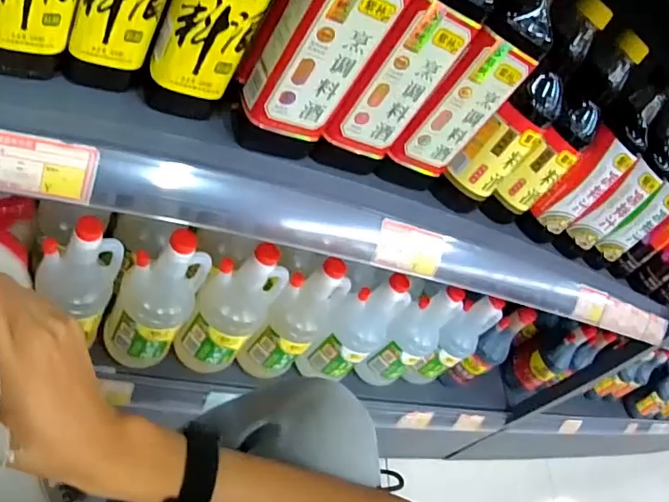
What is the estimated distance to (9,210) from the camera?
0.547 m

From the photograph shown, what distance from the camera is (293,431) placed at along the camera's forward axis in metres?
0.399

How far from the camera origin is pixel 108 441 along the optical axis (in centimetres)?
27.1

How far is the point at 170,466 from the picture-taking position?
288 mm

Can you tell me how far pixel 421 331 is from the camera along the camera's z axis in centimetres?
78.8

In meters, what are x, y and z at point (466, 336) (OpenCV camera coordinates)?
(0.212, 0.125, 0.837)

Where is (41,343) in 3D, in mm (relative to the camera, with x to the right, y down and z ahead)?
(-146, 46, 244)

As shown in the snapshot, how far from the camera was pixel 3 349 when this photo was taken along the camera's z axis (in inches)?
8.79

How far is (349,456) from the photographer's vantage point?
406 millimetres

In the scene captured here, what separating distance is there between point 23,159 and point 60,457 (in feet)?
0.641

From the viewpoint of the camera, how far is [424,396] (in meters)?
0.911

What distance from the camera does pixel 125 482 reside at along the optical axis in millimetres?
269

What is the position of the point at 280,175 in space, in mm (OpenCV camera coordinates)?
(-40, -58, 418)
